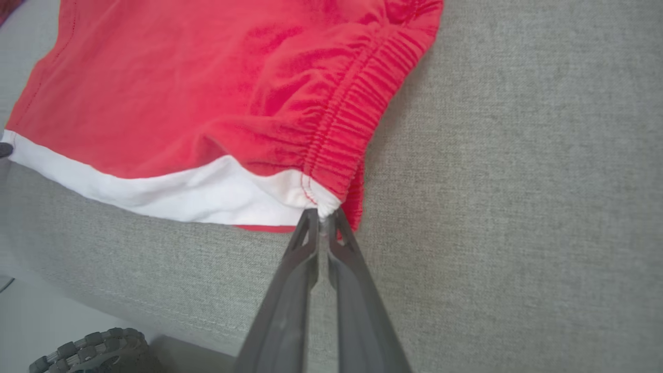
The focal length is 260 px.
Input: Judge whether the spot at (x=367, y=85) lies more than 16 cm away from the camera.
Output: Nope
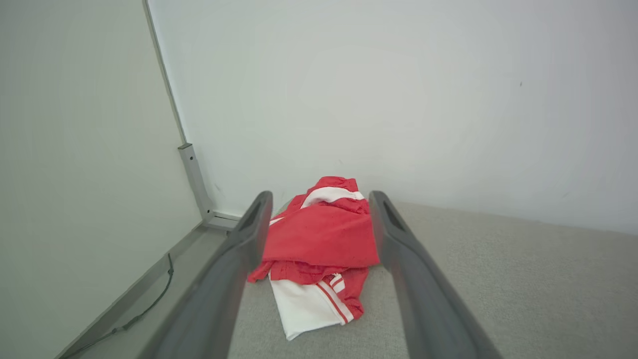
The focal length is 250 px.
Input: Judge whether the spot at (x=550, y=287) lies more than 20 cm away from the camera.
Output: Yep
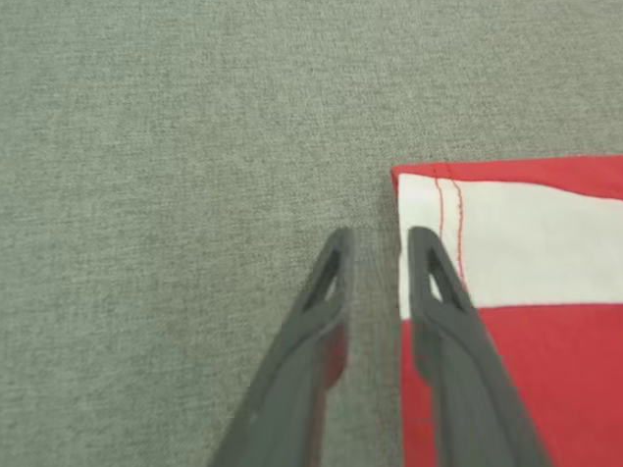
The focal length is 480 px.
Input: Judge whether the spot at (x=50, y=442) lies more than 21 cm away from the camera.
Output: Nope
